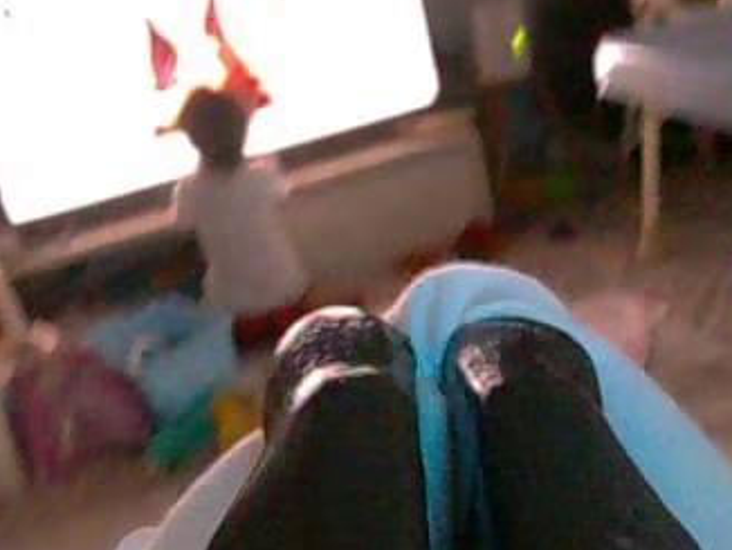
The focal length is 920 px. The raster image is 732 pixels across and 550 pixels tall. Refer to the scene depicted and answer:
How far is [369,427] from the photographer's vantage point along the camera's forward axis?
0.234 feet

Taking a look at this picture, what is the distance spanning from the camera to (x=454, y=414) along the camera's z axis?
8.4 centimetres

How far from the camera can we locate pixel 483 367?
8.4 cm

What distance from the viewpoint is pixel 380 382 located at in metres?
0.078

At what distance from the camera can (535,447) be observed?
7.1cm

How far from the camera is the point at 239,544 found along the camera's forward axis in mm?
64

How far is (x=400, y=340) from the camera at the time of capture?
0.088 m
